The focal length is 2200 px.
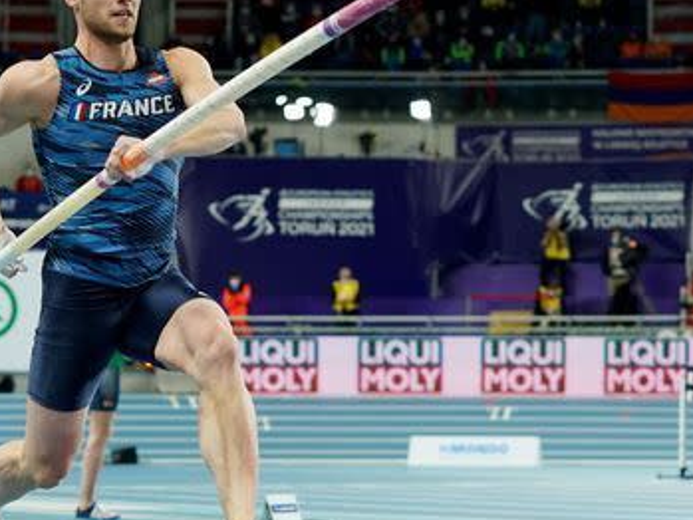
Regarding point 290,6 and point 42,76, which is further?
point 290,6

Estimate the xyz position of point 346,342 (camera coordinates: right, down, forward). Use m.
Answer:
(0.00, 0.97, 25.90)

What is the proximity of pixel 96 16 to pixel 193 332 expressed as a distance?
101 cm

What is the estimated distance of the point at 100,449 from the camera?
1317 centimetres

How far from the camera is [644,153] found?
29.7 meters

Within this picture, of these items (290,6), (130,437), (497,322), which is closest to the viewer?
(130,437)

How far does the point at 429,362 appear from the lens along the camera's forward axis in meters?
25.9

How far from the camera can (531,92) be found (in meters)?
30.3

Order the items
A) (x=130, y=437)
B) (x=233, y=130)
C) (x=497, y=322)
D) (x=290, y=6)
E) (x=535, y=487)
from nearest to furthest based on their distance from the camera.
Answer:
(x=233, y=130) < (x=535, y=487) < (x=130, y=437) < (x=497, y=322) < (x=290, y=6)

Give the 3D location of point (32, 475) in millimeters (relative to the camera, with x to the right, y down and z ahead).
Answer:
(-985, 677, 6890)

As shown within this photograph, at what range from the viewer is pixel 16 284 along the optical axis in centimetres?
2427

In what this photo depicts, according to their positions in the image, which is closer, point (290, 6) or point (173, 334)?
point (173, 334)

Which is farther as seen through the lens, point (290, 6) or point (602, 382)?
point (290, 6)

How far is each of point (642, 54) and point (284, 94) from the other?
18.3 ft

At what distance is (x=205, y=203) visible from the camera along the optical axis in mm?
28882

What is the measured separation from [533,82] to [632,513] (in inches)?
662

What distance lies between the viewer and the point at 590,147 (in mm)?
29672

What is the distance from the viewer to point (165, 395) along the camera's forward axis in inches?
1006

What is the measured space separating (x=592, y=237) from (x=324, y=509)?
14.9m

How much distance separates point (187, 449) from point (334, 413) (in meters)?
2.68

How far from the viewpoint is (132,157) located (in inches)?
239

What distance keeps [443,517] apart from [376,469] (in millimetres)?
6414

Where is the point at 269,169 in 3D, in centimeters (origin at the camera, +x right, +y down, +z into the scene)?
(-102, -120, 2907)
